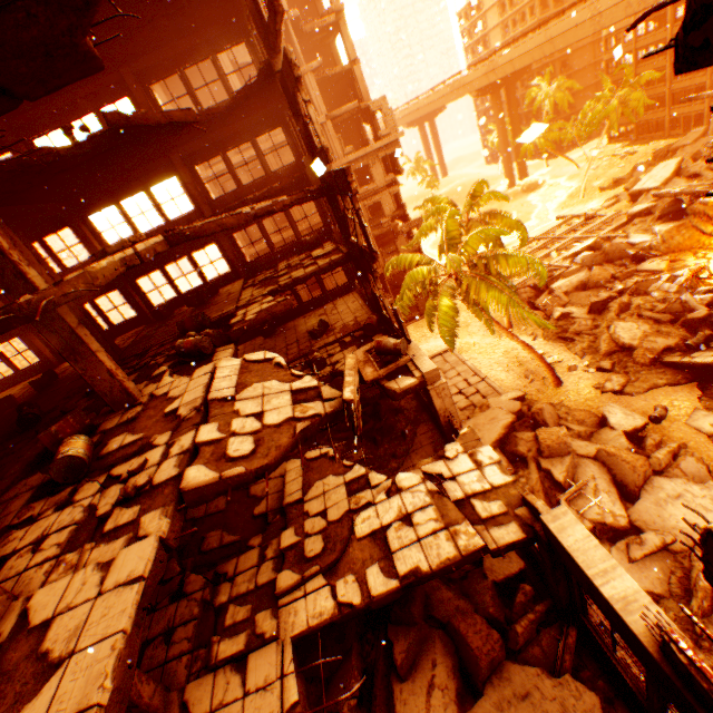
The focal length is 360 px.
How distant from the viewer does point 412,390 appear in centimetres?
1039

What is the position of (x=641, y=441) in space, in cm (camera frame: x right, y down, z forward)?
(1273, 381, 1595)

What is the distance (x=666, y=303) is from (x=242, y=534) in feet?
81.1

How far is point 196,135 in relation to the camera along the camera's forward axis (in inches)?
547

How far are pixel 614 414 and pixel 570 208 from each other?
144 ft

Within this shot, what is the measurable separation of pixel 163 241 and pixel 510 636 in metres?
11.5

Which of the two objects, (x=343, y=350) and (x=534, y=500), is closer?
(x=534, y=500)

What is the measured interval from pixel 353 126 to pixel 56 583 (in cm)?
4112

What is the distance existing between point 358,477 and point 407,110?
87784 millimetres

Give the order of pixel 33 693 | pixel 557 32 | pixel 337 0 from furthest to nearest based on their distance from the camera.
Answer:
pixel 557 32 > pixel 337 0 > pixel 33 693

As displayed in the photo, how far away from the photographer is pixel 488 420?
1748 centimetres

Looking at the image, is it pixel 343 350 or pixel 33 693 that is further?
pixel 343 350

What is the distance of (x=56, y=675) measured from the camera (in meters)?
3.34

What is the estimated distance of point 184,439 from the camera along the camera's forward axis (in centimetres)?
625

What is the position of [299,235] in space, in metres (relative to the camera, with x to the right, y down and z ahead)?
(-2.77, -5.83, 17.20)

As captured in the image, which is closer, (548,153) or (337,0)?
(337,0)

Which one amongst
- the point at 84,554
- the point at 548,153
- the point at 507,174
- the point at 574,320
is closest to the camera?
the point at 84,554

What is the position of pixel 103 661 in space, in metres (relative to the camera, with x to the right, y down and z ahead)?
(-2.33, 2.80, 3.28)

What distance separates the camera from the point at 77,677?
3.24 m

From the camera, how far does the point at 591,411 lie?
1805 centimetres

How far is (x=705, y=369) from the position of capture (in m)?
17.4

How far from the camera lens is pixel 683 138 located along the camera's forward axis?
40406 millimetres

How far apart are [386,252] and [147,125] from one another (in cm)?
2823
